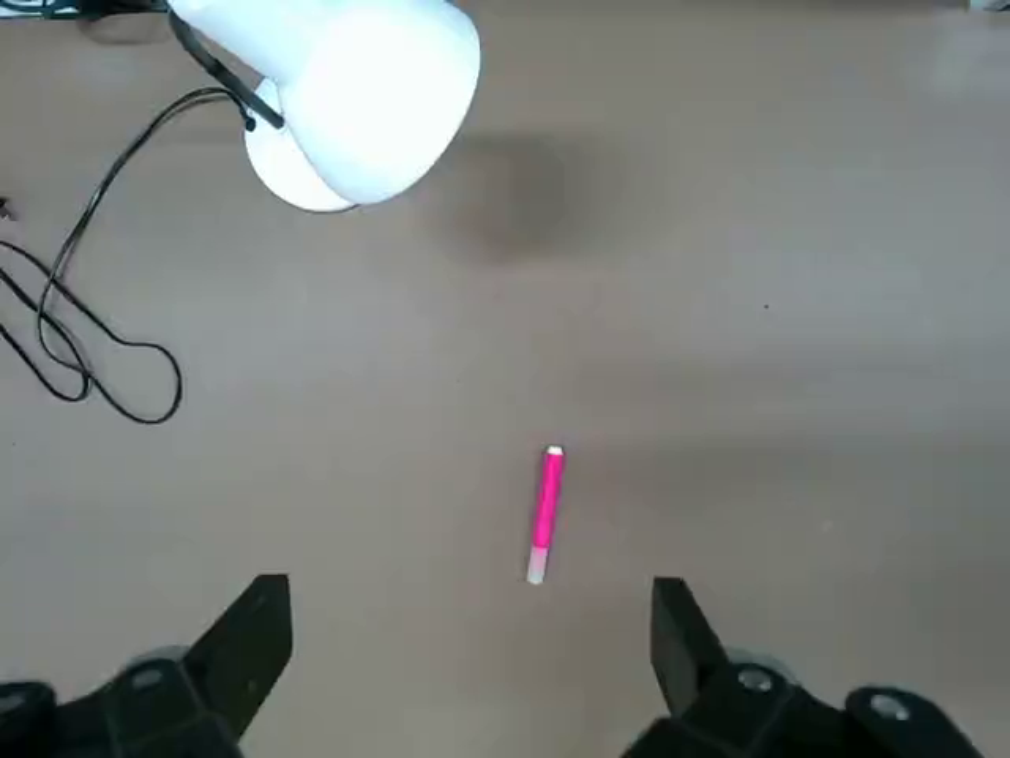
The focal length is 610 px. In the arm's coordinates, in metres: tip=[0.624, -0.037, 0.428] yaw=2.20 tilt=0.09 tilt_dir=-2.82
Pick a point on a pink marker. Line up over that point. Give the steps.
Pink marker: pixel (545, 514)
Going straight down, the gripper lands at: (494, 424)
Gap right in the picture ≈ 0.048 m
Gap up in the picture ≈ -0.085 m
Picture right, in the arm's axes = (cos(yaw), sin(yaw)) = (cos(2.20), sin(2.20)) = (-0.589, 0.808)
Picture up, in the arm's axes = (-sin(yaw), cos(yaw)) = (-0.808, -0.589)
Move = gap right × picture right + gap up × picture up = 0.048 × (-0.589, 0.808) + (-0.085) × (-0.808, -0.589) = (0.040, 0.089) m
Target = tip + move = (0.624, -0.037) + (0.040, 0.089) = (0.664, 0.052) m
Length of the move = √(0.040² + 0.089²) = 0.098 m
Already lined up (within 0.02 m)? 0.098 ≥ 0.02, so no
